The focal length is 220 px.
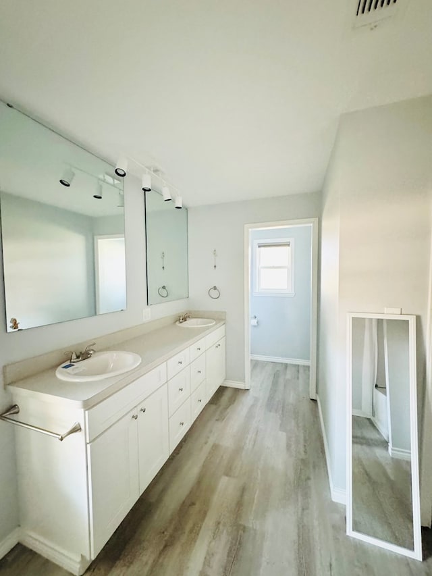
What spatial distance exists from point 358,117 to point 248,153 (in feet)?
2.43

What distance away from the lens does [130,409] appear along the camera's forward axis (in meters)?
1.27

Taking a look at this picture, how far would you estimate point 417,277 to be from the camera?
1216mm

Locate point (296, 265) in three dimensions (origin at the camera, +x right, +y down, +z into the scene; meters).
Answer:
(1.35, -0.37, 3.71)

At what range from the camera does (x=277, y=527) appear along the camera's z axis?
4.23 ft

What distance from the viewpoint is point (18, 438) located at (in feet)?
3.94

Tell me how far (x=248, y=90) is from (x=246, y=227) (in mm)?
1683

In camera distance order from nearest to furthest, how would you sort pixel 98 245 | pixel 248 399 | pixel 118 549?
1. pixel 118 549
2. pixel 98 245
3. pixel 248 399

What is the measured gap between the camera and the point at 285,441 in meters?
1.98

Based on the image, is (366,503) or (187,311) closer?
(366,503)

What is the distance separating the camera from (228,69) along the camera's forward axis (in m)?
1.02

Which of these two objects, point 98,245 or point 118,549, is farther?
point 98,245

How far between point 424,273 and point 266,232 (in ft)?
9.09

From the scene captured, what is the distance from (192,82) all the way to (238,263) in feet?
6.36

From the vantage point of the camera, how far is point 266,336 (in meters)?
3.90

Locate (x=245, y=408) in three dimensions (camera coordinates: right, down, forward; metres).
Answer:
(0.33, 1.34, 2.47)

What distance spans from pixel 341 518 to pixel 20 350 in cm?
212

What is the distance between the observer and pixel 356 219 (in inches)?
50.9

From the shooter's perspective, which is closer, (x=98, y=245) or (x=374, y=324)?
(x=374, y=324)

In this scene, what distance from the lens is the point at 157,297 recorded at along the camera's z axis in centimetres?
244

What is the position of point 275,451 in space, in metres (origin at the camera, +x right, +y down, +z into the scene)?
(0.50, 1.37, 1.86)

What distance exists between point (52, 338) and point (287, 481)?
1.88m

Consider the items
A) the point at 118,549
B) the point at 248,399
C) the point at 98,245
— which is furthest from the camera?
the point at 248,399
